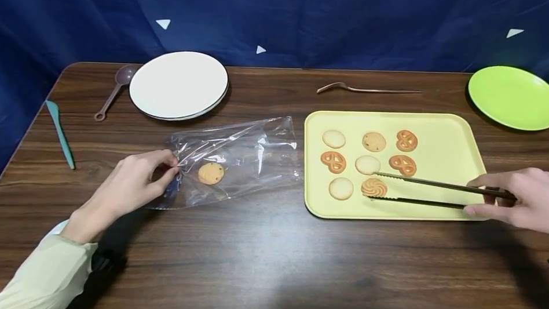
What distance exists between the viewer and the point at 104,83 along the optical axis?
57.6cm

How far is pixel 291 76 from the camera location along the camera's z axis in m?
0.57

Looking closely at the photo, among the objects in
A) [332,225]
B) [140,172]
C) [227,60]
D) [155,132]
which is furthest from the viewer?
[227,60]

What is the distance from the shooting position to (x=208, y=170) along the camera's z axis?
466 mm

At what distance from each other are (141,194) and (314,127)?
29.9cm

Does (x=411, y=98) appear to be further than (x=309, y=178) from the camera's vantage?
Yes

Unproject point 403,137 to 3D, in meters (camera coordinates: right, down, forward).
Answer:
(0.237, -0.035, 0.482)

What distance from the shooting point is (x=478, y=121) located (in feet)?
1.64

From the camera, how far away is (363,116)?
50.8 cm

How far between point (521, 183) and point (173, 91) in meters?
0.54

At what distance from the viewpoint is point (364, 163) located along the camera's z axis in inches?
18.23

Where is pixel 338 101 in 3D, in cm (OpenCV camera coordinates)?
(12.8, -11.6, 53.2)

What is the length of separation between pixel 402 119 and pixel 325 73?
194 millimetres

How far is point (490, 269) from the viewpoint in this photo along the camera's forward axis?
0.38 meters

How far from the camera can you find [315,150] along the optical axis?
1.569ft

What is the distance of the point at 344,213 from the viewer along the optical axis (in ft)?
1.41

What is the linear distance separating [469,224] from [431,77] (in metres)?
0.35

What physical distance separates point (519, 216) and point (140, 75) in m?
0.62

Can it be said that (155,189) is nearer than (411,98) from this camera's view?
Yes

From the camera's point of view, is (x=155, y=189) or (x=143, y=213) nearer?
(x=155, y=189)

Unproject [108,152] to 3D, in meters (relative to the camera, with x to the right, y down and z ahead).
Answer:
(-0.288, -0.004, 0.500)

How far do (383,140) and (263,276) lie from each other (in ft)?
1.05

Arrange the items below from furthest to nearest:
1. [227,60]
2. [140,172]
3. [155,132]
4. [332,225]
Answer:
1. [227,60]
2. [155,132]
3. [332,225]
4. [140,172]
